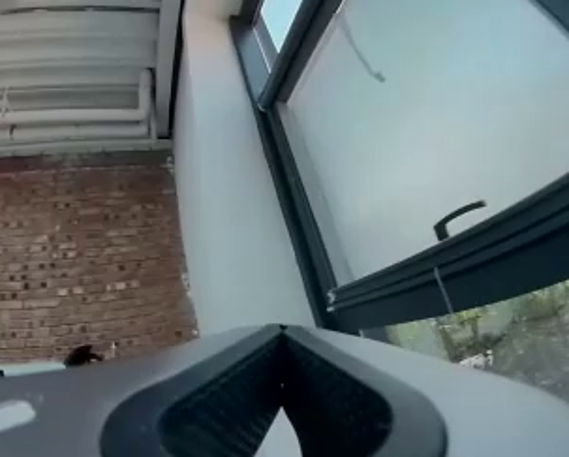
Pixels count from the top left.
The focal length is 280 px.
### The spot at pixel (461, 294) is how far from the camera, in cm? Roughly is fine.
Approx. 45 cm

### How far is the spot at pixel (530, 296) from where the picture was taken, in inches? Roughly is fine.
Approx. 15 in

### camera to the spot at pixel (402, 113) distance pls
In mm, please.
Approx. 571 mm

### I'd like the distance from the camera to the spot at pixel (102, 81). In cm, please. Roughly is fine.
Approx. 166 cm

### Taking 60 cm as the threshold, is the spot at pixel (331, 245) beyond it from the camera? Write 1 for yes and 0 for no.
1

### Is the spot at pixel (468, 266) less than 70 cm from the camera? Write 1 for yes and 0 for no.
1

